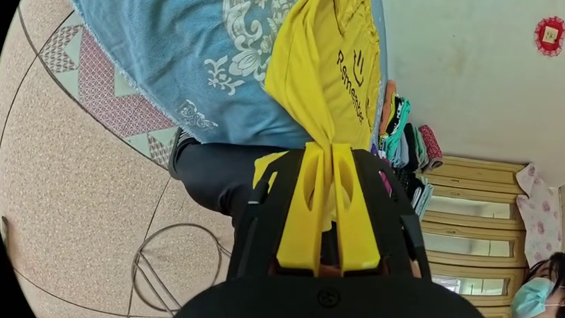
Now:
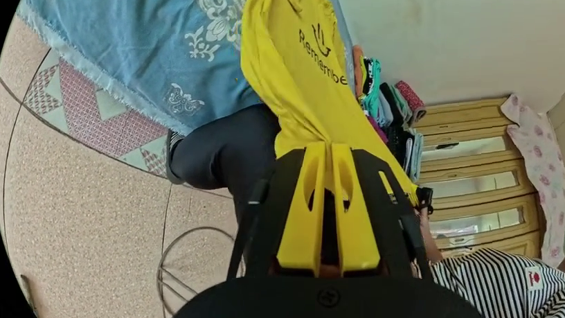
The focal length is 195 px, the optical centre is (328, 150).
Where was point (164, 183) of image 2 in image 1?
[163, 174]
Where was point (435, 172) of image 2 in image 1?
[436, 224]
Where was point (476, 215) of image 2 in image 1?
[461, 277]
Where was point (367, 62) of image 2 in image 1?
[398, 100]
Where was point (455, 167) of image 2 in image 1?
[456, 224]
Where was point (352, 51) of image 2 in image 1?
[386, 86]
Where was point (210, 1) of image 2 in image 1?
[241, 28]
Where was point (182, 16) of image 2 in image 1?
[204, 37]
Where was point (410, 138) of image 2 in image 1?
[420, 188]
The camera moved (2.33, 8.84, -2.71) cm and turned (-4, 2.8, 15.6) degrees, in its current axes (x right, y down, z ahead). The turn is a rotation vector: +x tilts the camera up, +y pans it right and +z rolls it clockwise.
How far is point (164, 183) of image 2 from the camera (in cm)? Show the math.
Match in image 1: (163, 174)
Lens distortion: too large to triangulate
Estimated depth ≈ 56.7 cm
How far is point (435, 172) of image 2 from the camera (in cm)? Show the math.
Match in image 1: (436, 224)
Lens distortion: too large to triangulate
Estimated depth ≈ 178.5 cm
